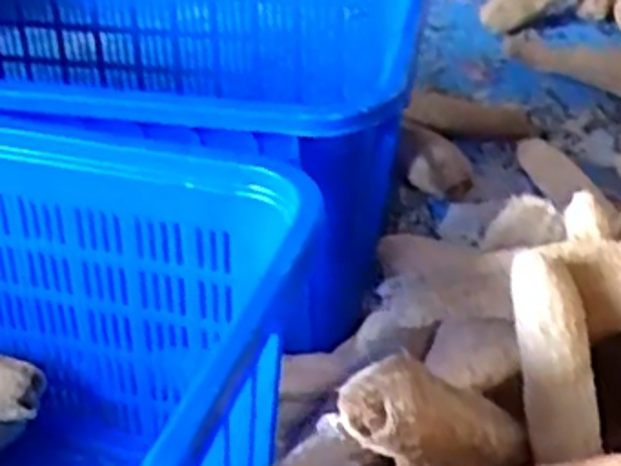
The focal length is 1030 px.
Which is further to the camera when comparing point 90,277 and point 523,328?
point 90,277

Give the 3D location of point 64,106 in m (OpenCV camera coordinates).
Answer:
(-0.259, -0.133, 1.092)

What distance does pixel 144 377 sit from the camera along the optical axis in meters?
1.148

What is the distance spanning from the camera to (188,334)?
1.093 meters

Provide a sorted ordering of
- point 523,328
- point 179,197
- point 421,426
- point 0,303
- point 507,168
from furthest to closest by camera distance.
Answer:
point 507,168 > point 0,303 > point 179,197 > point 523,328 > point 421,426

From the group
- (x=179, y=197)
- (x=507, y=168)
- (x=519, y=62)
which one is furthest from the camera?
(x=519, y=62)

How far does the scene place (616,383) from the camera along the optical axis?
140.9 centimetres

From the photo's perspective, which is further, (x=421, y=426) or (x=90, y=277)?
(x=90, y=277)

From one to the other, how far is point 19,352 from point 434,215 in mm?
696

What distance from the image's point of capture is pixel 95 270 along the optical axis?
3.508 ft

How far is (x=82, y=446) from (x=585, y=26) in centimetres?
137.5

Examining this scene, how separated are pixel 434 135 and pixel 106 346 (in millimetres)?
727

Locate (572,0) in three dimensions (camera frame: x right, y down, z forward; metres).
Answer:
(0.517, -0.456, 2.082)

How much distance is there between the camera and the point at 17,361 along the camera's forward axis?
112.3 cm

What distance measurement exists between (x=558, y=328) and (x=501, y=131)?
861mm

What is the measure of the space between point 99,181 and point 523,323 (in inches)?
16.87

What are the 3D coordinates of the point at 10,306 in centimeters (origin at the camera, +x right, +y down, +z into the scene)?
(-33.3, 8.2, 113.3)

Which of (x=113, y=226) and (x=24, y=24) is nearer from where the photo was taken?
(x=113, y=226)

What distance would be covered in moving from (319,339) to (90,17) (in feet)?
2.535

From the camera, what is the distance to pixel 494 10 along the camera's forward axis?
2036 mm

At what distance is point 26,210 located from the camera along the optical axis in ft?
3.485

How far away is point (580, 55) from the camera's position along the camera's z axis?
1.915 m

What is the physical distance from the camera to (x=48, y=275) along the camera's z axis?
1090mm
